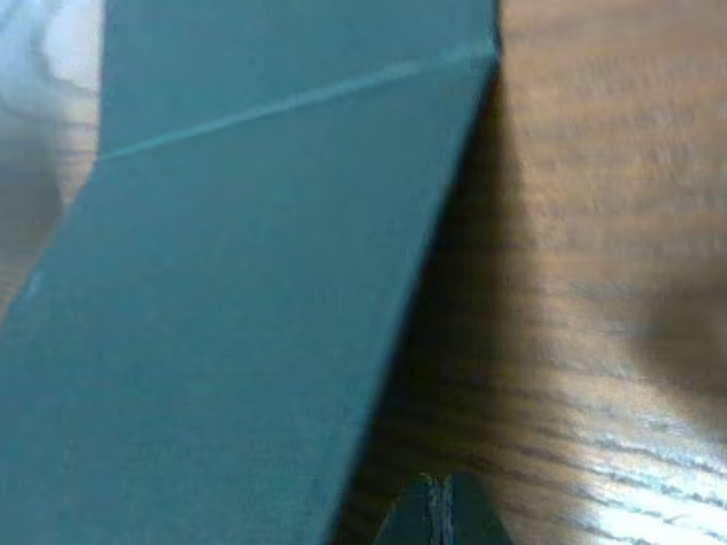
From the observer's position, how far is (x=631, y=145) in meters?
0.121

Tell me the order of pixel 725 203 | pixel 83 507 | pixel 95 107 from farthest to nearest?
1. pixel 95 107
2. pixel 83 507
3. pixel 725 203

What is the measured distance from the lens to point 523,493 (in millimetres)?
133

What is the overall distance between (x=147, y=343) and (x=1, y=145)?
259mm

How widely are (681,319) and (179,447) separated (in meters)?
0.105

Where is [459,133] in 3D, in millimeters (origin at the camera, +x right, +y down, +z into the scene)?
(21, -30, 140)

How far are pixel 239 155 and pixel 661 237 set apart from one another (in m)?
0.127

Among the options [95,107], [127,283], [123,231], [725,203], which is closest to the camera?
[725,203]

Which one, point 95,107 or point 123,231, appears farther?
point 95,107

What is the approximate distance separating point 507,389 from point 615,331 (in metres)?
0.028

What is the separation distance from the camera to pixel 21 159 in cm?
35.2

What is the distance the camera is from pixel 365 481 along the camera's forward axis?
0.543 feet

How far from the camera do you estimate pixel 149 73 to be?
10.08 inches

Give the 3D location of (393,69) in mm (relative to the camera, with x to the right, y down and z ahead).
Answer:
(8, -50, 162)

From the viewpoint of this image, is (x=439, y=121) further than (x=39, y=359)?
No

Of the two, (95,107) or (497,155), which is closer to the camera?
(497,155)

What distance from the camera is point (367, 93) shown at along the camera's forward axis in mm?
167

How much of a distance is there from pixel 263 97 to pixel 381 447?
0.109 m

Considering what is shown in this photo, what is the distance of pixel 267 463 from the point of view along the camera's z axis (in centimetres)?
12.2

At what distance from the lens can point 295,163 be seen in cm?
17.4

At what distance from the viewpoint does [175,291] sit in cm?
18.0

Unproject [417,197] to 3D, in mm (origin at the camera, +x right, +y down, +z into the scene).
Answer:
(12, -16, 135)

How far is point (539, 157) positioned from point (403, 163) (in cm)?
3.0
